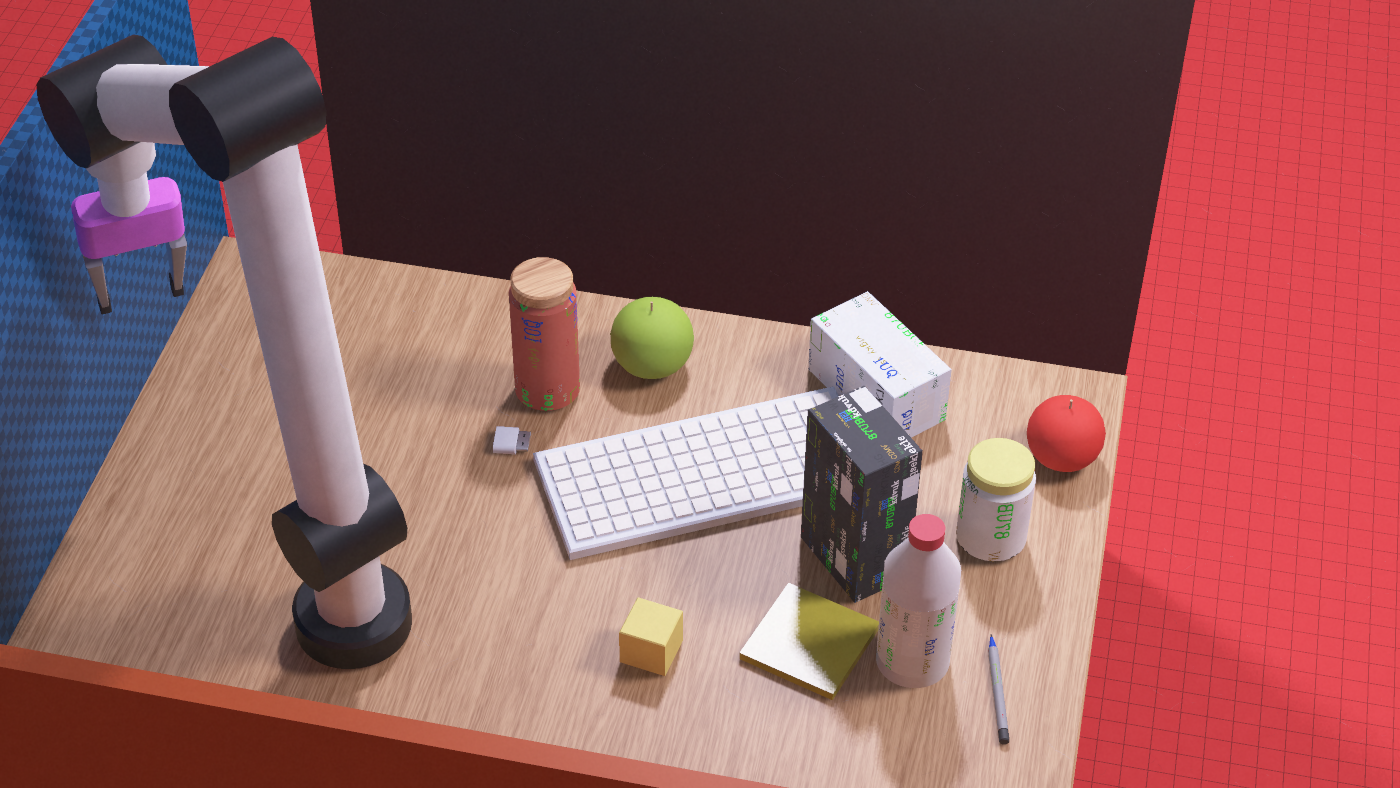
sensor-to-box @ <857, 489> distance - 2.10m
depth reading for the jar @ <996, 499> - 2.17m
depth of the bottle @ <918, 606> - 2.05m
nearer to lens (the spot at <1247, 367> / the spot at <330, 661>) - The spot at <330, 661>
